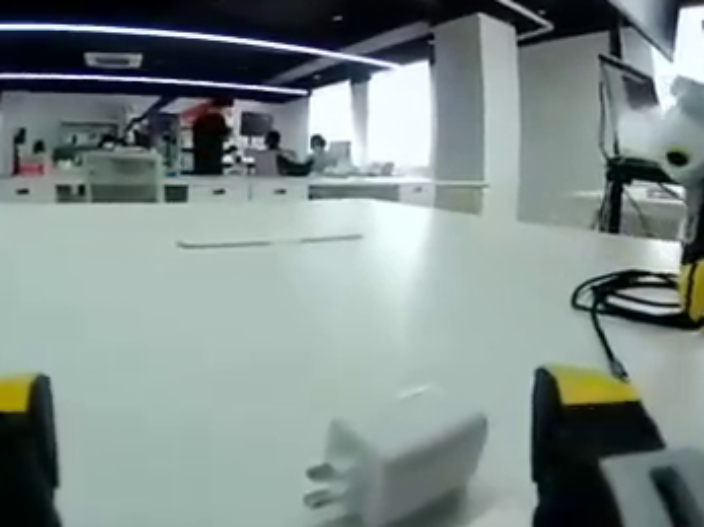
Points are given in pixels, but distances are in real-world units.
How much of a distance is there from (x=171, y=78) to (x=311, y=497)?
6121mm

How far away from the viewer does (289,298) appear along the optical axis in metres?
0.379

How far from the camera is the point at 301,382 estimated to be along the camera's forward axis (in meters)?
0.236

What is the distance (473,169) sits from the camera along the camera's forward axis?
464.3cm

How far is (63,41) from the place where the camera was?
3.879 meters

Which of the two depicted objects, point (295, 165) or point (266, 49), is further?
point (266, 49)

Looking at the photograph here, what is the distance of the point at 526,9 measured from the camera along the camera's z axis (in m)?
3.983

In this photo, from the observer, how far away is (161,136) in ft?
16.897

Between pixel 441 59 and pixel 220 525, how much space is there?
17.674ft

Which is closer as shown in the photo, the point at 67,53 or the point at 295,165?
the point at 295,165

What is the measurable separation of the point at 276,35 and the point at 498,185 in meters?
3.310

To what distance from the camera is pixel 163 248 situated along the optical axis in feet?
1.784

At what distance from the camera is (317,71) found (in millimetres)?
5650

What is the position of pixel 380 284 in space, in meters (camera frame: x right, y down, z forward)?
(0.029, 0.022, 0.439)

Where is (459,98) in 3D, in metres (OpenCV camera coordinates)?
(1.311, -1.867, 4.639)

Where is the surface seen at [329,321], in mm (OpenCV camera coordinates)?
(-17, 46, 334)

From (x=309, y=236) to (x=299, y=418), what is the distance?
51.0 cm

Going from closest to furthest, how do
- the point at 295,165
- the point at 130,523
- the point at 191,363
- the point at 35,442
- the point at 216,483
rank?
the point at 35,442
the point at 130,523
the point at 216,483
the point at 191,363
the point at 295,165

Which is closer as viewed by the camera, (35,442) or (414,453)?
(35,442)

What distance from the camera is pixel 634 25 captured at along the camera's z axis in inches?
28.47

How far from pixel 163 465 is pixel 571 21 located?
5795 mm

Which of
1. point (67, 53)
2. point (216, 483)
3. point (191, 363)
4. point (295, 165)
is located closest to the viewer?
point (216, 483)

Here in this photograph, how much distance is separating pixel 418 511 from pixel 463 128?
4971mm
